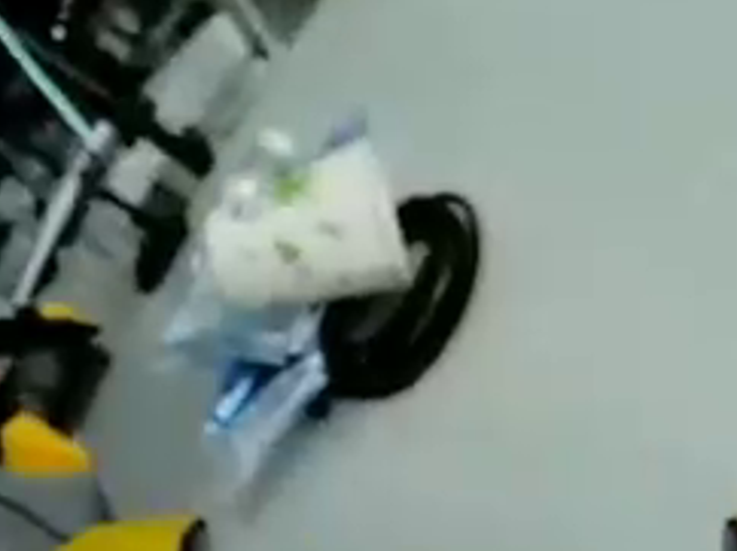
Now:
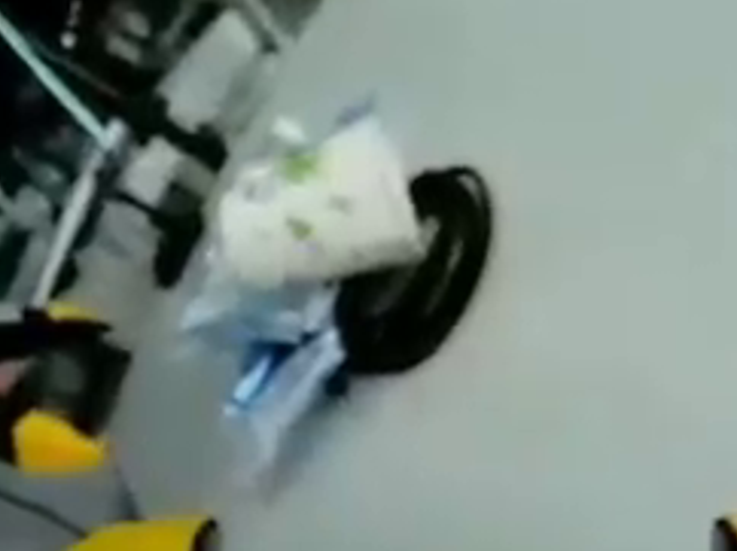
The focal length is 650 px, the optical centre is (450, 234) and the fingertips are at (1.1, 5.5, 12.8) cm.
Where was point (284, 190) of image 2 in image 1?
[272, 211]
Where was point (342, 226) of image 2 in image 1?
[331, 251]
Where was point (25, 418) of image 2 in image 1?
[14, 420]
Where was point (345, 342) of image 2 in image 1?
[329, 366]
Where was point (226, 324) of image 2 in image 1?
[209, 341]
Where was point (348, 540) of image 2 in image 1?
out of view
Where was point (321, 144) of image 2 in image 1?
[311, 165]
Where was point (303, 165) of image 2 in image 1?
[292, 187]
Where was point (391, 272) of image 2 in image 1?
[377, 298]
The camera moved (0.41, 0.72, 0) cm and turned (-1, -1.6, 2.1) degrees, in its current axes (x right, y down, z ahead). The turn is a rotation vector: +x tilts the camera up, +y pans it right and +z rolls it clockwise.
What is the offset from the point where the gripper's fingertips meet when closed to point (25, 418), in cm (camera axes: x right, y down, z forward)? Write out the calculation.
Same point in image 1: (14, 420)
Lens distortion: too large to triangulate
Depth ≈ 26.8 cm
Right of the camera ≈ -21.5 cm
Down from the camera ≈ 9.4 cm
Offset = (right, down, depth) - fingertips = (-21.5, 9.4, 26.8) - (1.1, 5.5, 12.8) = (-22.6, 3.9, 14.0) cm
Would the fingertips close on that exact spot? no
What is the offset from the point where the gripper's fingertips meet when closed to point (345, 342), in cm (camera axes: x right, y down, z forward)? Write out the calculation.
Same point in image 1: (329, 366)
Lens distortion: too large to triangulate
Depth ≈ 30.1 cm
Right of the camera = (x - centre x) × depth / focal length = (345 - 450) × 30.1 / 650 = -4.9 cm
Down from the camera = (y - centre y) × depth / focal length = (342 - 234) × 30.1 / 650 = 5.0 cm
Offset = (right, down, depth) - fingertips = (-4.9, 5.0, 30.1) - (1.1, 5.5, 12.8) = (-6.0, -0.5, 17.3) cm
Would the fingertips close on that exact spot? no
